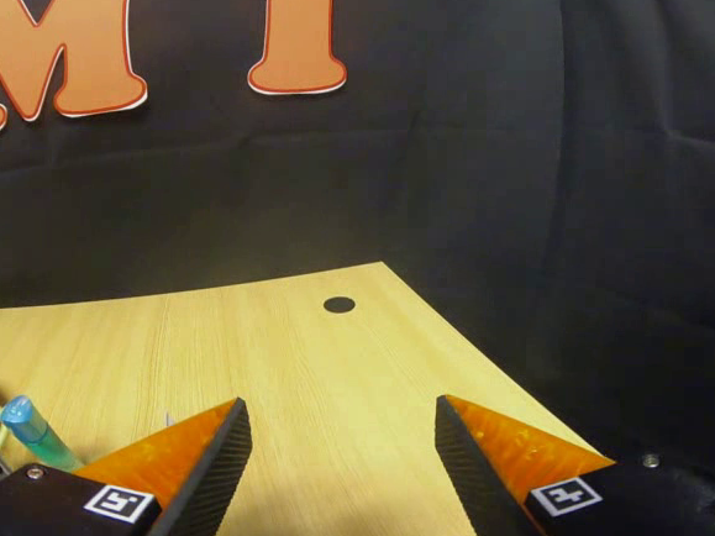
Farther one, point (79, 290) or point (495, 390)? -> point (79, 290)
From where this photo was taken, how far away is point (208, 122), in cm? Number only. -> 55.0
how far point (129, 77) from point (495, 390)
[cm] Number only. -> 70.9
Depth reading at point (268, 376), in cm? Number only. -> 49.3
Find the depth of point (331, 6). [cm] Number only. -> 51.5
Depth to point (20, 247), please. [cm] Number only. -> 52.1
